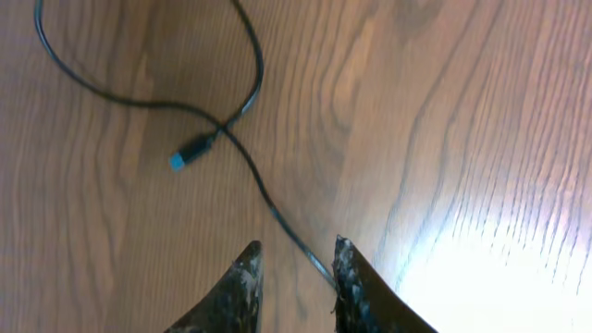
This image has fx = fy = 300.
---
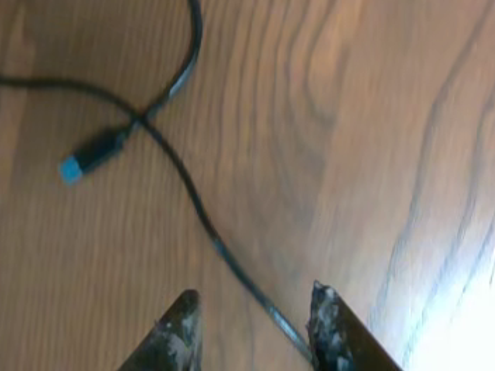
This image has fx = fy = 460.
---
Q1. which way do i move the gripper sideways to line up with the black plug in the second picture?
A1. left

